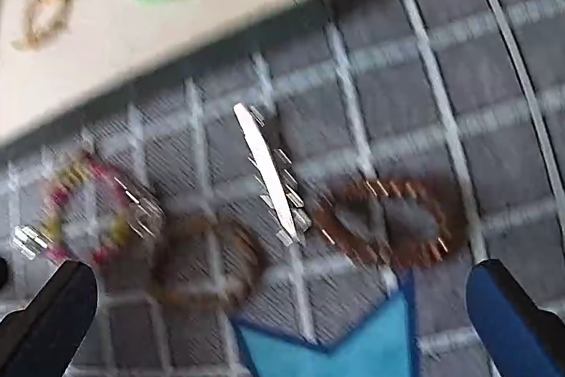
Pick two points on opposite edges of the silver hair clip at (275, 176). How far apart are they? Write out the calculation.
Actual size ≈ 6.7 cm
Opposite edges: (252, 108), (298, 241)
Apparent size = √((298 - 252)² + (241 - 108)²) = 141 px
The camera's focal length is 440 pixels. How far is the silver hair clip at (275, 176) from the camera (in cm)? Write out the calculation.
Distance from the camera = focal length × actual size / apparent size = 440 × 6.7 / 141 = 20.9 cm
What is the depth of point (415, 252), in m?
0.17
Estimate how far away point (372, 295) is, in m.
0.17
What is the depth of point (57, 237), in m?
0.24
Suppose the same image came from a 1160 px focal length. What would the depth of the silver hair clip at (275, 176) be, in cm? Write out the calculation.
Distance from the camera = focal length × actual size / apparent size = 1160 × 6.7 / 141 = 55.1 cm
